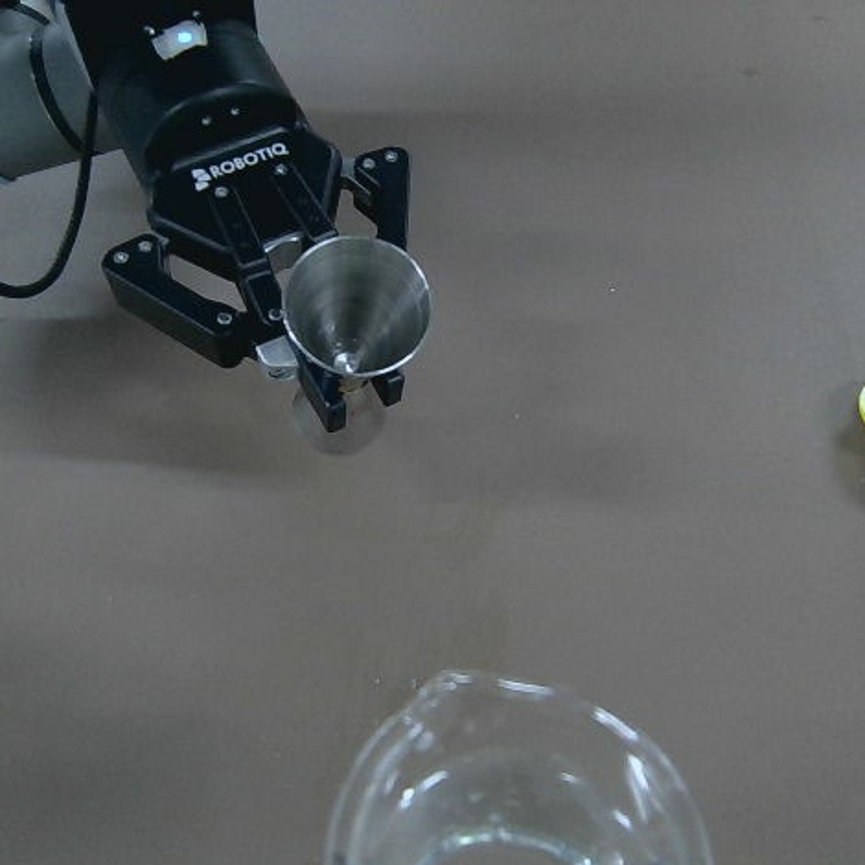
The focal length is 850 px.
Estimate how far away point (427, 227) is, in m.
0.61
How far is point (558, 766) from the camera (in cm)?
38.1
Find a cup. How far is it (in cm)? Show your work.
Location: (497, 781)
Edge pixels: (348, 777), (680, 777)
Size in pixels = 680 − 348 = 332 px
Physical size ≈ 14.8 cm
Distance = focal length × physical size ÷ size in pixels = 850 × 14.8 ÷ 332 = 37.9 cm
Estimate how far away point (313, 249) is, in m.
0.28
